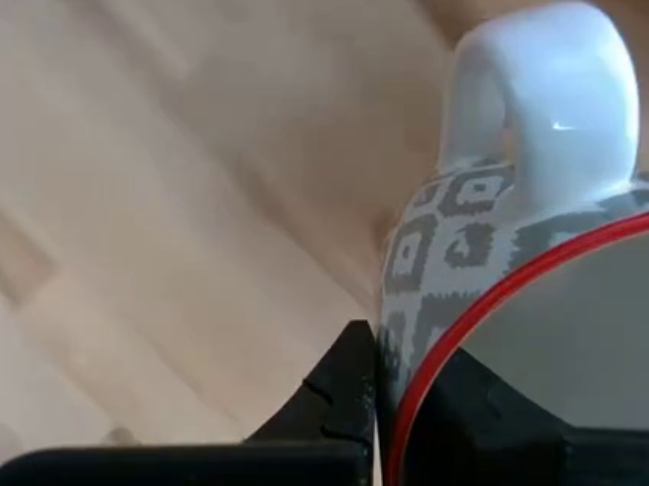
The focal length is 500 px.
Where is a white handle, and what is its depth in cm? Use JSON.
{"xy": [542, 66], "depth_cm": 7.4}
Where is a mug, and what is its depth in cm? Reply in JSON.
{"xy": [608, 277], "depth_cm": 10.4}
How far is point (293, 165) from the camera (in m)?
0.205
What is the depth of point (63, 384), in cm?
23.1
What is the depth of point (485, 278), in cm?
7.3
